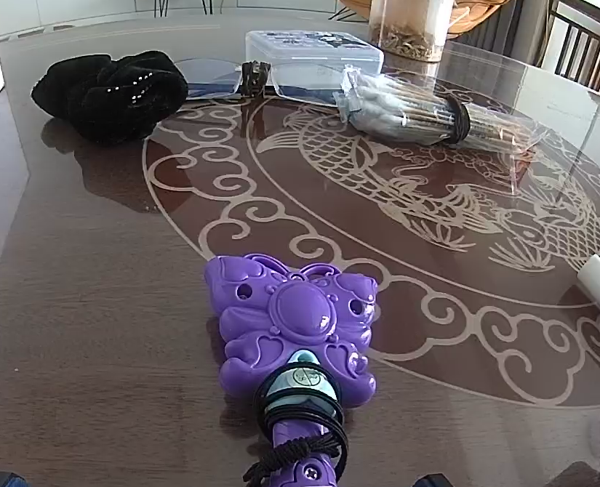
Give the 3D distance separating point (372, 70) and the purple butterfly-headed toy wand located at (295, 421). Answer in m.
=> A straight line from point (372, 70) to the purple butterfly-headed toy wand located at (295, 421) would be 0.283 m long.
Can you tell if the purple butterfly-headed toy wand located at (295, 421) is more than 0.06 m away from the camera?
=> Yes.
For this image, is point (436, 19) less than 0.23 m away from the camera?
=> No.
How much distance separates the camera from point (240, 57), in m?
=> The distance between the camera and point (240, 57) comes out to 0.362 m.
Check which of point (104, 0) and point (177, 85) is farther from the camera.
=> As for point (104, 0) and point (177, 85), the farther away is point (104, 0).
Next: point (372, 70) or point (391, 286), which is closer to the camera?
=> Of the two, point (372, 70) and point (391, 286), the one nearest the camera is point (391, 286).
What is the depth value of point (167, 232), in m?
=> Point (167, 232) sits 0.176 m from the camera.
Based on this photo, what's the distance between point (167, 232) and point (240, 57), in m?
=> The direct distance between point (167, 232) and point (240, 57) works out to 0.245 m.
